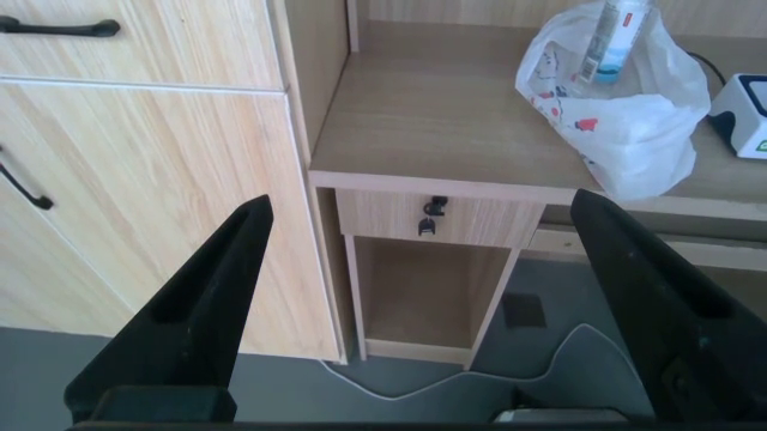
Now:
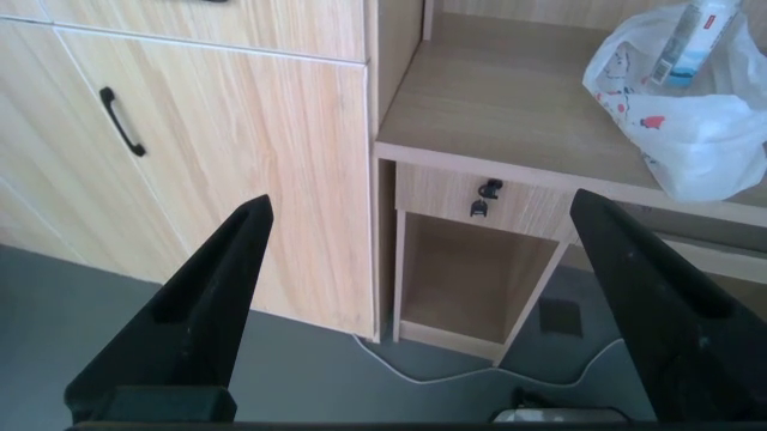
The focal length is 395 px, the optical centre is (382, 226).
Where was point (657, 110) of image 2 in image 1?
[589, 113]
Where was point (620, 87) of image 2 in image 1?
[552, 88]
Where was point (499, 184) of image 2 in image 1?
[444, 201]
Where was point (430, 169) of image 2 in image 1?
[371, 192]
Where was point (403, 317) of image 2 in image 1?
[367, 336]
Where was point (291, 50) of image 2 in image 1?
[200, 83]
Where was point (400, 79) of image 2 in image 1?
[331, 98]
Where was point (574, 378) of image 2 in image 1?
[543, 371]
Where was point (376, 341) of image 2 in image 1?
[344, 363]
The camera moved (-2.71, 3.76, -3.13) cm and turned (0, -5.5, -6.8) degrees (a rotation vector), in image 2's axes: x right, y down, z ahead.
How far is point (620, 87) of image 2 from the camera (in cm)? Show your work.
In image 1: (552, 88)
Lens distortion: small
Corrected for the turn = (552, 88) rotated by (0, 5.5, 6.8) degrees = (615, 106)
Parallax in y = 106 − 87 = 19 px
Pixels from centre = 106 − 226 = -120 px
Depth = (focal length × move down − pixels from centre × move ahead) ÷ parallax = (395 × 3.76 − (-120) × (-3.13)) ÷ 19 = (1485.2 − 375.6) ÷ 19 = 1109.6 ÷ 19 = 58.4 cm
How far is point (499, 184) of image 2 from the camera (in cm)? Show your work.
In image 1: (444, 201)
Lens distortion: small
Corrected for the turn = (444, 201) rotated by (0, 5.5, 6.8) degrees = (486, 210)
Parallax in y = 210 − 184 = 26 px
Pixels from centre = 210 − 226 = -16 px
Depth = (focal length × move down − pixels from centre × move ahead) ÷ parallax = (395 × 3.76 − (-16) × (-3.13)) ÷ 26 = (1485.2 − 50.08) ÷ 26 = 1435.12 ÷ 26 = 55.2 cm
